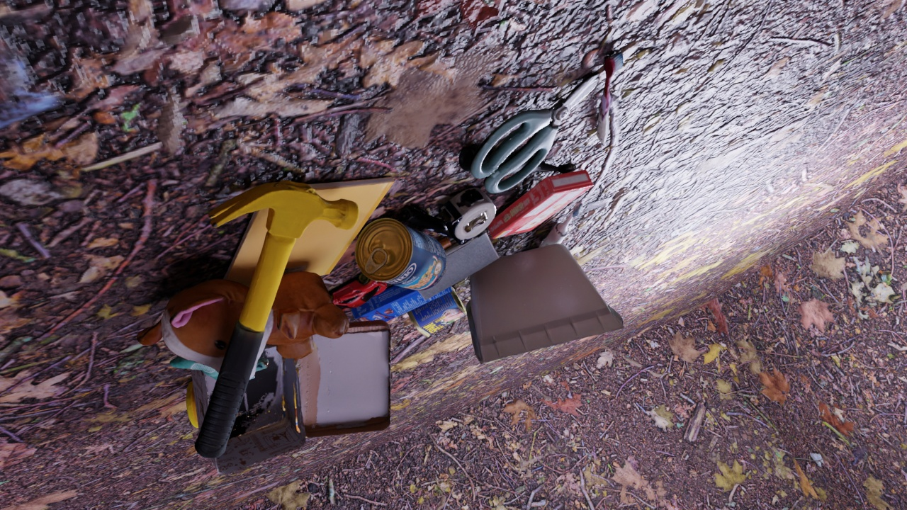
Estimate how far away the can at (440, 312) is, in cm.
112.0
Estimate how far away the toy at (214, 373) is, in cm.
77.4
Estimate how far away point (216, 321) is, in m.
0.65
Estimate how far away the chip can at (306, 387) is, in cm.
99.7
